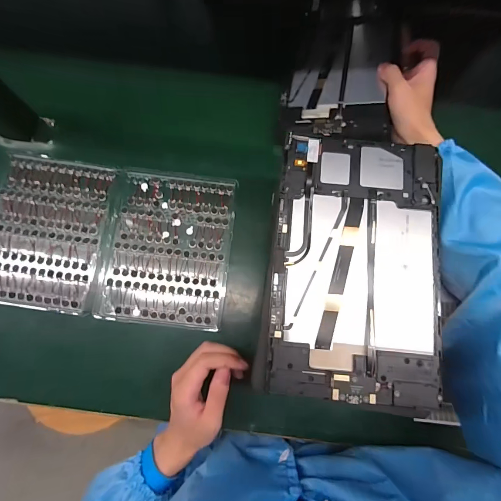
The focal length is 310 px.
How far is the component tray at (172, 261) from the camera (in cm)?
43.2
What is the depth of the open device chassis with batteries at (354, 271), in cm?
28.3
